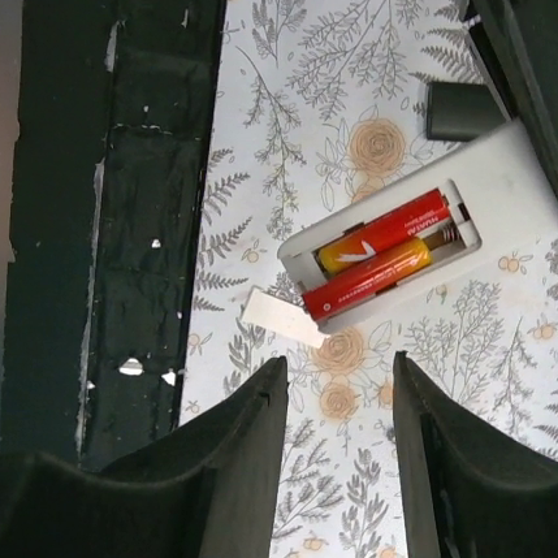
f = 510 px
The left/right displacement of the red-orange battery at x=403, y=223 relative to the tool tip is 1.9 cm to the right.
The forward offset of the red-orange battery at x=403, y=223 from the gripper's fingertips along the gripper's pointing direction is 3.9 cm.
